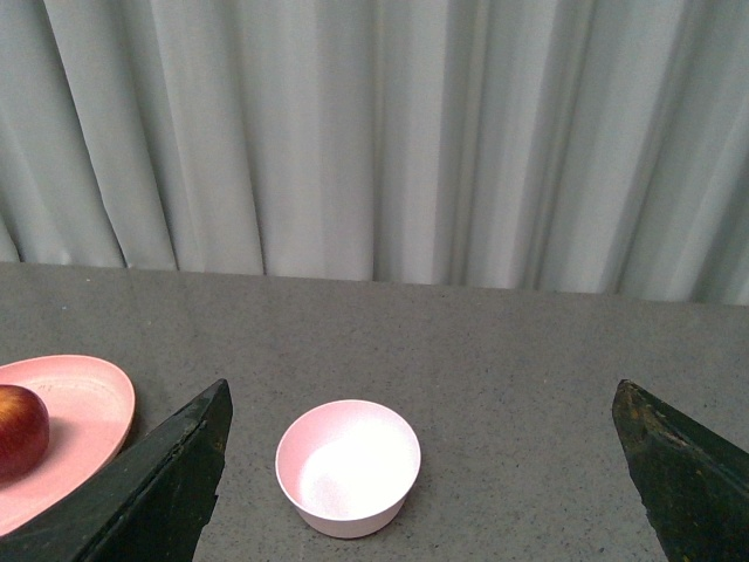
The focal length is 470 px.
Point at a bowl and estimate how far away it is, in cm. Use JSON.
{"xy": [348, 466], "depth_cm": 42.3}
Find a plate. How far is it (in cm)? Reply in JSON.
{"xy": [81, 409], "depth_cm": 47.7}
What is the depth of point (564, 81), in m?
0.585
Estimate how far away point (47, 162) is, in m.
0.643
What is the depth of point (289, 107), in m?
0.598
